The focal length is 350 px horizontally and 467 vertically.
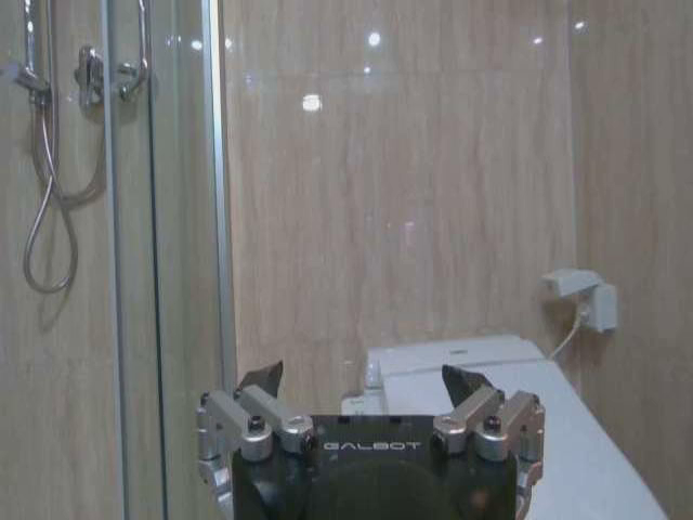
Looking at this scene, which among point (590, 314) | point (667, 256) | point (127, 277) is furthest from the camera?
point (590, 314)

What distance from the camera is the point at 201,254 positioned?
841 millimetres

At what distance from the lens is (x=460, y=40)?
104.9 cm

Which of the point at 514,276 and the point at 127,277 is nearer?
the point at 127,277

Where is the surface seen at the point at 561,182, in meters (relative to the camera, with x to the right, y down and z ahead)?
(0.659, -0.197, 1.060)

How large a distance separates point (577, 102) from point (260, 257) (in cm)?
100.6

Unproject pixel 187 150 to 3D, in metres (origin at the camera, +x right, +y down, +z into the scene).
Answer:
(-0.361, -0.201, 0.788)

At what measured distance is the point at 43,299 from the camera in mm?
929

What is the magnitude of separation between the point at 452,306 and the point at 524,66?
1.958ft

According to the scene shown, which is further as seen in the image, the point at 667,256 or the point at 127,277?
the point at 667,256

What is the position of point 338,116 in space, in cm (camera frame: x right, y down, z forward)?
(-2.7, -33.2, 101.9)

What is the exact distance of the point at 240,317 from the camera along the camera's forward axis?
966 millimetres

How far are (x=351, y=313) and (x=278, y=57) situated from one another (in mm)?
595

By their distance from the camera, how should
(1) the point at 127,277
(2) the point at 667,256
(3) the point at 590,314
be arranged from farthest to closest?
(3) the point at 590,314, (2) the point at 667,256, (1) the point at 127,277

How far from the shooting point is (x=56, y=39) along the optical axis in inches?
37.84

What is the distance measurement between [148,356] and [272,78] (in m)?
0.70

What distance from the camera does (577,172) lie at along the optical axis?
3.445 feet

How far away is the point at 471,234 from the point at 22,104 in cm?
128.5

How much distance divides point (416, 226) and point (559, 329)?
19.58 inches

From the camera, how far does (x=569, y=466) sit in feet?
1.87

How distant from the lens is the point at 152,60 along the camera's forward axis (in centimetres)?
64.6

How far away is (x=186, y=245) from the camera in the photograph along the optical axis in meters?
0.75

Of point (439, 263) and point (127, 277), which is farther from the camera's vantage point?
point (439, 263)
